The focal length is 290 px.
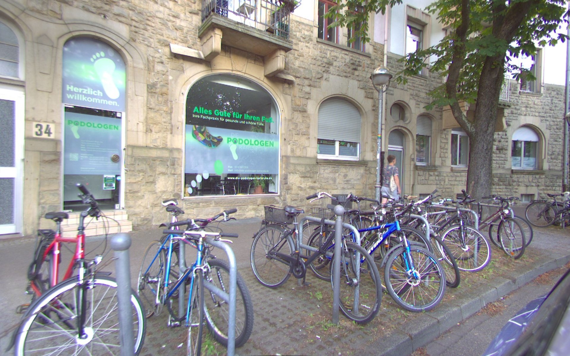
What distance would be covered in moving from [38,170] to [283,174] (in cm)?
550

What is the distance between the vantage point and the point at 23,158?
16.8ft

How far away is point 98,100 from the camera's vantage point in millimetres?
5924

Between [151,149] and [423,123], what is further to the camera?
[423,123]

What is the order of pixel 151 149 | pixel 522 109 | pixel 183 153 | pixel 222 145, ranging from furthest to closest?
pixel 522 109 > pixel 222 145 > pixel 183 153 > pixel 151 149

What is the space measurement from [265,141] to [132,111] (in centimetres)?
343

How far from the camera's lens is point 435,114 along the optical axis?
11981 mm

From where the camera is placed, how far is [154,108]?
647cm

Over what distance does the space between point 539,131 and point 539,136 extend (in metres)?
0.20

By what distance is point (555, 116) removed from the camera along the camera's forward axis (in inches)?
544

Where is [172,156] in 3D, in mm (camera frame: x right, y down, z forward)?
(-2472, -390, 6692)

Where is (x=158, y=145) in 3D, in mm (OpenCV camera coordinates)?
(-2723, -628, 6528)

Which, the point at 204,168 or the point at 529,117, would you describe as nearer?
the point at 204,168

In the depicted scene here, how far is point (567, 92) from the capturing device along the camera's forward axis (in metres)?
13.9

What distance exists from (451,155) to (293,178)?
25.4 feet

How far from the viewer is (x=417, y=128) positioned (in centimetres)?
1159

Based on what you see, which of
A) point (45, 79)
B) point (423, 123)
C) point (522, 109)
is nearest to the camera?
point (45, 79)

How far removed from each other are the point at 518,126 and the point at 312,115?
10.6 metres

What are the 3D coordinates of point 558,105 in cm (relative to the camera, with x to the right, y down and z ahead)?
(1299, -314, 1382)

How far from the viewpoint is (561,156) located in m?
13.8

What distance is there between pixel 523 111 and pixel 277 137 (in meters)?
12.2

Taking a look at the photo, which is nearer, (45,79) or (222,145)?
(45,79)

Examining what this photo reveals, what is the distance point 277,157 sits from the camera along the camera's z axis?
8516 mm
